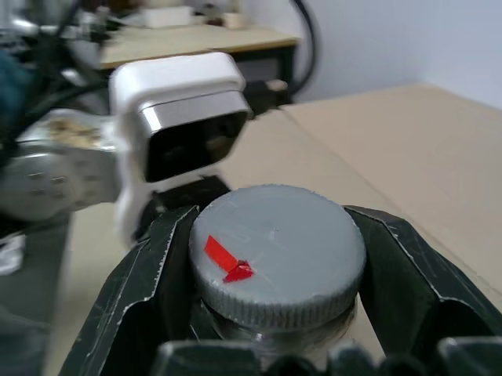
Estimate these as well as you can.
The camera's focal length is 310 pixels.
Edge to edge, the lid spans 4.4 centimetres.
The lid lies at roughly 7.8 centimetres from the camera.
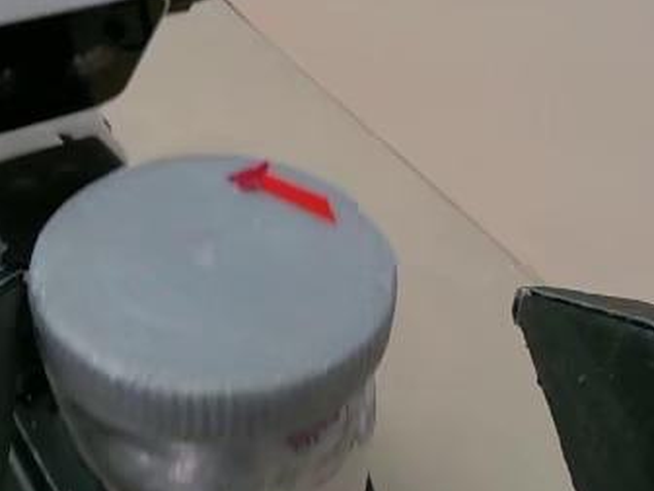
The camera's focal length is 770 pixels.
Edge to edge, the ribbed grey lid spans 4.6 centimetres.
The ribbed grey lid lies at roughly 9.6 centimetres from the camera.
